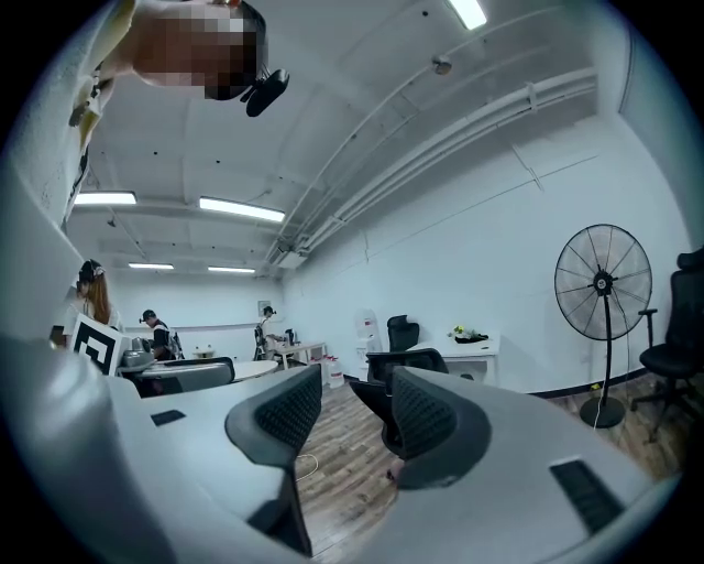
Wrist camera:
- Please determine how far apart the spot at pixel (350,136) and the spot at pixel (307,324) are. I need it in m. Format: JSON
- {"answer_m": 4.25}
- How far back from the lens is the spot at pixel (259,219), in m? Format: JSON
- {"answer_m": 3.30}
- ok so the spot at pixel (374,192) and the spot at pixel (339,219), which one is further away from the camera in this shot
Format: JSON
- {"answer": "spot at pixel (339,219)"}
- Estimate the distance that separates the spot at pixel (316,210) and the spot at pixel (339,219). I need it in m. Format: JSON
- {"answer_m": 0.72}
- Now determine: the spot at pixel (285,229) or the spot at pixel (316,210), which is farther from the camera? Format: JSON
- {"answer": "spot at pixel (285,229)"}
